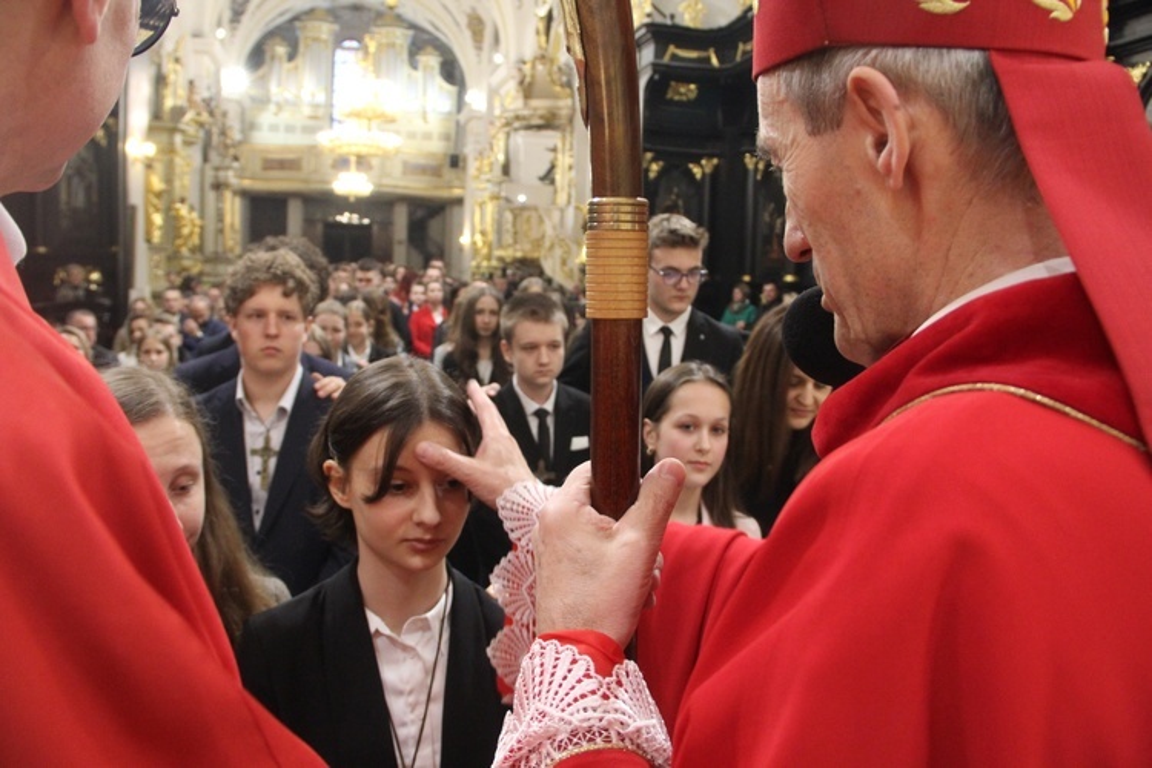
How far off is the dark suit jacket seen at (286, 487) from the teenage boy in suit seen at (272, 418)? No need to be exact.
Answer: 24 cm.
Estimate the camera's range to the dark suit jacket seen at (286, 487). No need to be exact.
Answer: 310 cm.
